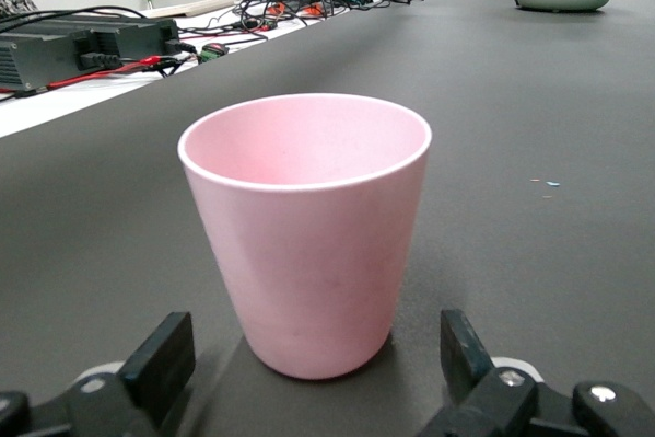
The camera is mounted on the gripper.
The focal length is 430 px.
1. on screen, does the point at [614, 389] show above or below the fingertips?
Below
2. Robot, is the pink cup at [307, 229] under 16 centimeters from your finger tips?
Yes
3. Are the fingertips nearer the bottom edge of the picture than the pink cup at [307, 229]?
Yes
